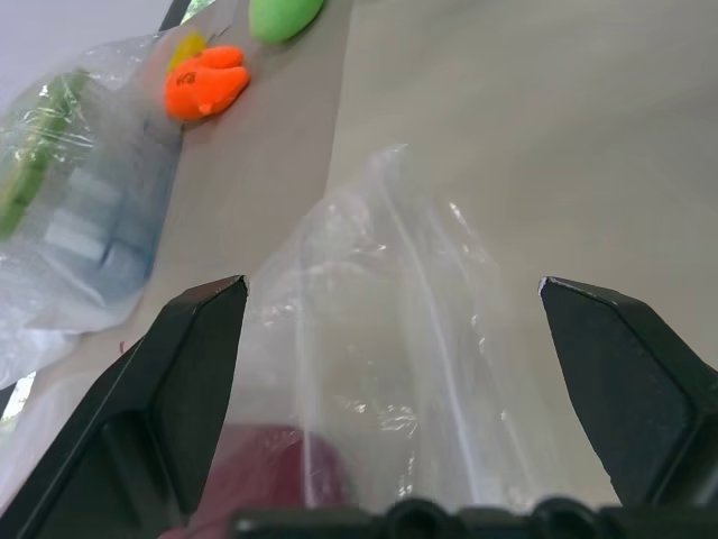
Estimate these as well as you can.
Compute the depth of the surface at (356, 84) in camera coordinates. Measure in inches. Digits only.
11.9

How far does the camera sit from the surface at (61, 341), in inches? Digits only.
14.9

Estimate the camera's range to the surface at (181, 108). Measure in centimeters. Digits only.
44.4

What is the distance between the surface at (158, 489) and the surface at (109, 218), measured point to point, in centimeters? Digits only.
37.5

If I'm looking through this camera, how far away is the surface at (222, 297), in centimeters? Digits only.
8.5

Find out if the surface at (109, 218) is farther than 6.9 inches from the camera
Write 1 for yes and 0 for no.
1

